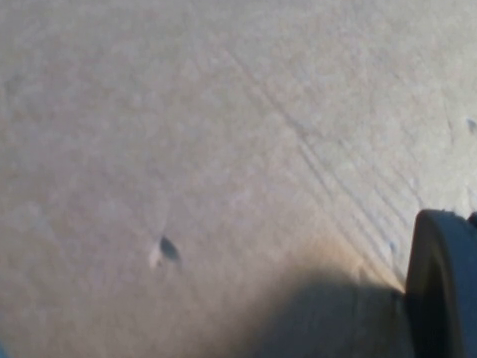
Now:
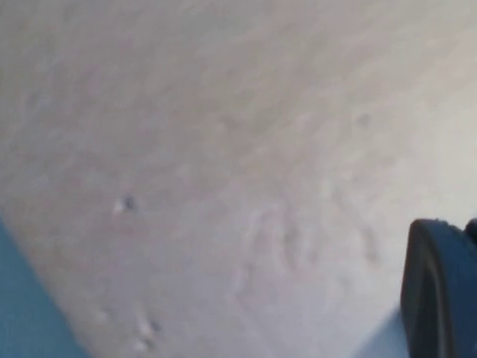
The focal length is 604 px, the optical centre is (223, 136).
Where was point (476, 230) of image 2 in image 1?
on the gripper
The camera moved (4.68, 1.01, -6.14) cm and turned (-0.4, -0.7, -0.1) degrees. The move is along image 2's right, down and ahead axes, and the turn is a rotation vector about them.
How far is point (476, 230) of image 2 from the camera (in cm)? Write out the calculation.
Match in image 1: it moves with the camera, so can't triangulate
Depth by eye: about 10.8 cm
